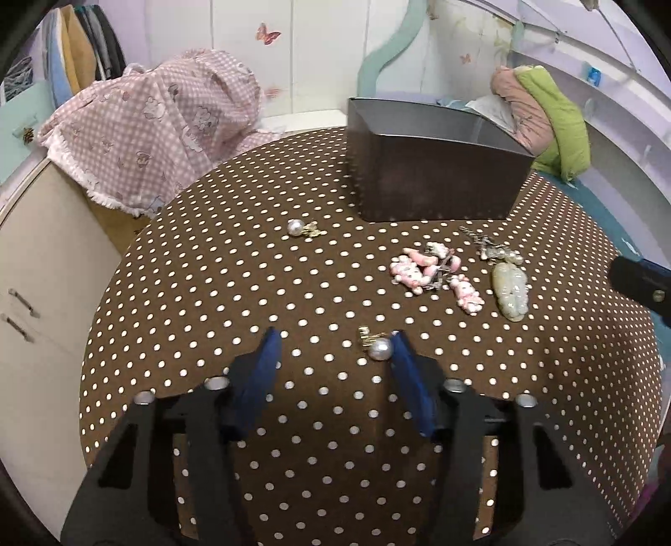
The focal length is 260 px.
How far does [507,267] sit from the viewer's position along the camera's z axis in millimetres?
151

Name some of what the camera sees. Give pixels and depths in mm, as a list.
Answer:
- round polka-dot table (210, 294): 142 mm

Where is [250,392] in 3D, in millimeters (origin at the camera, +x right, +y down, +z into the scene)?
(-28, 39, 73)

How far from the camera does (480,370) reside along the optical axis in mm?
116

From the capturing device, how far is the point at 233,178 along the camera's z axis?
22.3cm

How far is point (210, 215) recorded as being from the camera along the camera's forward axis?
0.617 ft

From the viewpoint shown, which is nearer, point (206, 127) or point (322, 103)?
point (206, 127)

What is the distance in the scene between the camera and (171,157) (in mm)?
527

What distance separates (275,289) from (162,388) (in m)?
0.089

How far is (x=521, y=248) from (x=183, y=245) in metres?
0.268

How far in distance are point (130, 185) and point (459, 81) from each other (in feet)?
6.110

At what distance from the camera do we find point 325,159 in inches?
9.61

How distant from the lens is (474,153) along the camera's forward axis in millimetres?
142

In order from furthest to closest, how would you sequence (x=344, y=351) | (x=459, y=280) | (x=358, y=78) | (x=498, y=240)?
1. (x=358, y=78)
2. (x=498, y=240)
3. (x=459, y=280)
4. (x=344, y=351)

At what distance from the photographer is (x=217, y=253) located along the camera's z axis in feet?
0.535

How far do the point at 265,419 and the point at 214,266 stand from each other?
101 mm

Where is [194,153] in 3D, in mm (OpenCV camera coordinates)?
(-392, -323, 585)

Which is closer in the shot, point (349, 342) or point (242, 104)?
point (349, 342)
